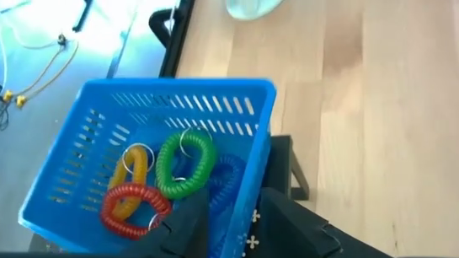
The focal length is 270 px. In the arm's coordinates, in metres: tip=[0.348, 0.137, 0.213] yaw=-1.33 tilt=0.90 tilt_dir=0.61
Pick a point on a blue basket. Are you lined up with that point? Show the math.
Blue basket: at (81, 167)
Spot straight below the gripper: (305, 256)
Gap right in the image ≈ -0.138 m
Gap up in the image ≈ 0.054 m
Image right, in the arm's axes = (cos(yaw), sin(yaw)) = (cos(-1.33), sin(-1.33)) = (0.238, -0.971)
Image up, in the arm's axes = (-sin(yaw), cos(yaw)) = (0.971, 0.238)
Move = gap right × image right + gap up × image up = -0.138 × (0.238, -0.971) + 0.054 × (0.971, 0.238) = (0.020, 0.147) m
Target = tip + move = (0.348, 0.137) + (0.020, 0.147) = (0.368, 0.284) m
Length of the move = √(0.020² + 0.147²) = 0.148 m
Lined up (within 0.02 m)? 0.148 ≥ 0.02, so no
